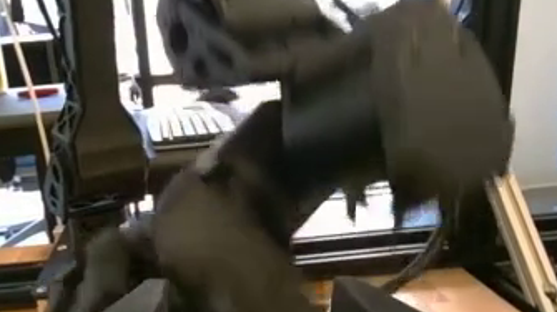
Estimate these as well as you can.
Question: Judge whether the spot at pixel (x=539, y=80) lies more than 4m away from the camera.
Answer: no

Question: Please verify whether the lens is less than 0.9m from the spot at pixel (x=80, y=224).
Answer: yes

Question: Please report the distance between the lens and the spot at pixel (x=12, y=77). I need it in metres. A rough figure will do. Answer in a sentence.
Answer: The distance between the camera and the spot at pixel (x=12, y=77) comes out to 1.09m.

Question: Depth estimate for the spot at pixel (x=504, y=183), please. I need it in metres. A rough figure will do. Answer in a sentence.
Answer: The spot at pixel (x=504, y=183) is at a depth of 0.51m.

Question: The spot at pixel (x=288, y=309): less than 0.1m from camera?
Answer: no

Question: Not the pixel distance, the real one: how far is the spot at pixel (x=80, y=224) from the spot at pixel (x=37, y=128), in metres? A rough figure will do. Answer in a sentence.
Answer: The estimated distance from the spot at pixel (x=37, y=128) to the spot at pixel (x=80, y=224) is 0.38m.

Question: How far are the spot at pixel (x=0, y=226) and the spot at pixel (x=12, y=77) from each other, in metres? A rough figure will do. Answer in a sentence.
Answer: The actual distance between the spot at pixel (x=0, y=226) and the spot at pixel (x=12, y=77) is close to 1.87m.

